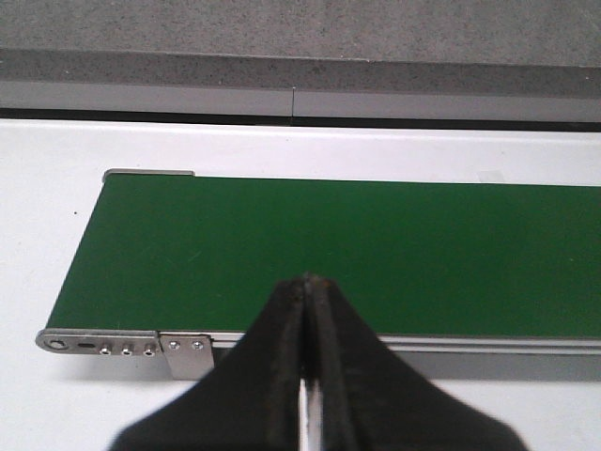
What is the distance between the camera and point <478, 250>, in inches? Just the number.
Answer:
14.3
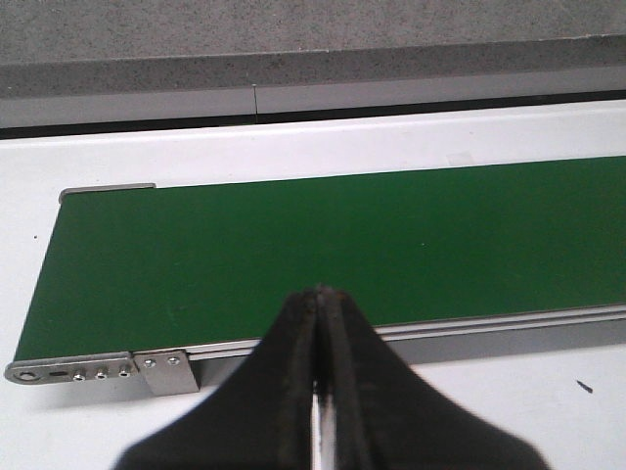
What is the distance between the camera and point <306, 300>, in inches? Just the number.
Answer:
4.3
